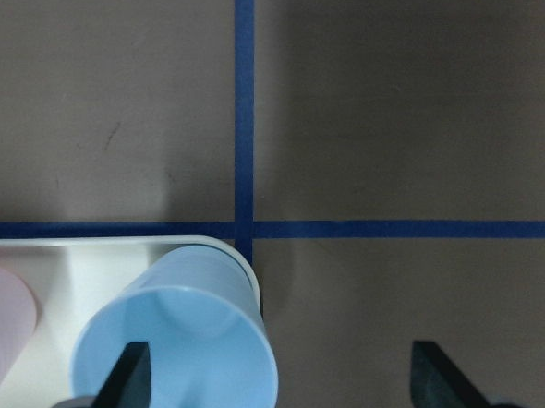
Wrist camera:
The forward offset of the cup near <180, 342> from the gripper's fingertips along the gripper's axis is 0.071m.
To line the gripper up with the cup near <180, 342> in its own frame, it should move 0.052m to the left and 0.031m down.
